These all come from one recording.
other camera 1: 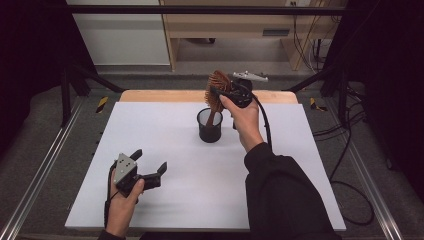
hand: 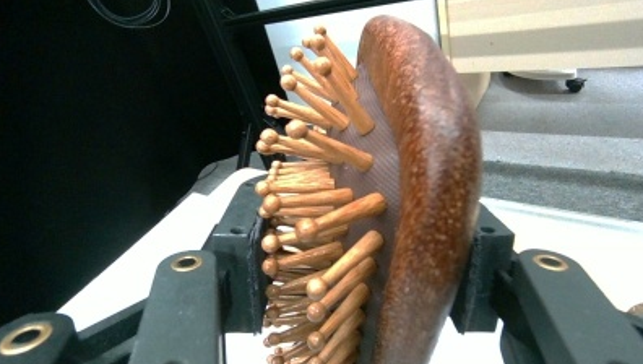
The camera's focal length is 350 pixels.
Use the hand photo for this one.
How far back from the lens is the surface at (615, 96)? 1443 millimeters
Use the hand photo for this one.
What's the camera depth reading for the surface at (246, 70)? 1374 millimeters
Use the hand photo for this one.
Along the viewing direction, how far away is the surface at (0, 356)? 54 millimeters
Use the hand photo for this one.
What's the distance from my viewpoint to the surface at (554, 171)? 1237 millimeters
